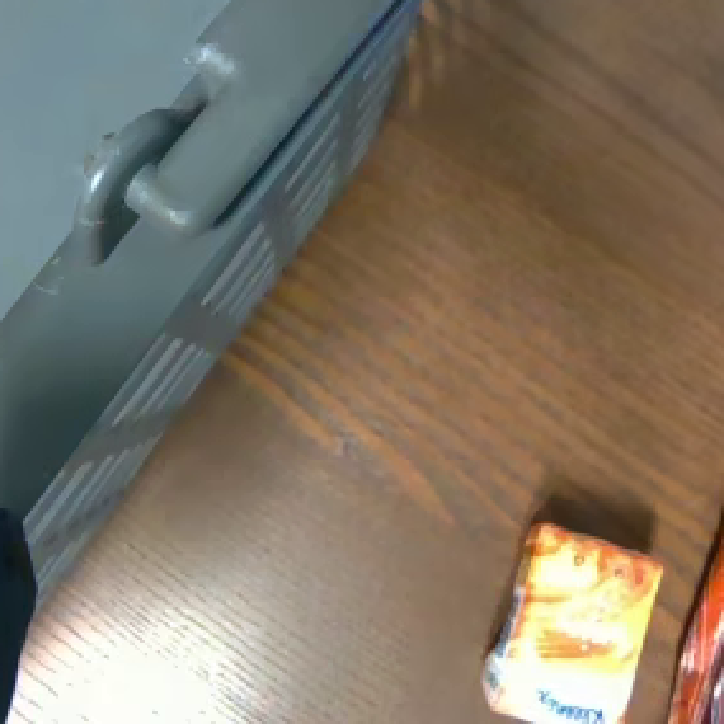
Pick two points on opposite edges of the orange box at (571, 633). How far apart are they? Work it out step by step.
Real size ≈ 5.2 cm
Edge pixels: (512, 615), (638, 654)
Size in the image = √((638 − 512)² + (654 − 615)²) = 132 px
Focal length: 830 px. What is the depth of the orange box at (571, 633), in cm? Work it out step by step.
Distance from the camera = focal length × real size / size in the image = 830 × 5.2 / 132 = 32.7 cm
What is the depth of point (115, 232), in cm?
16.2
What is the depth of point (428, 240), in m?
0.384
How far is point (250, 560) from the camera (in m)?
0.352
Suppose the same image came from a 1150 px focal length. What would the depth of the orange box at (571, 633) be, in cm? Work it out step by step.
Distance from the camera = focal length × real size / size in the image = 1150 × 5.2 / 132 = 45.3 cm
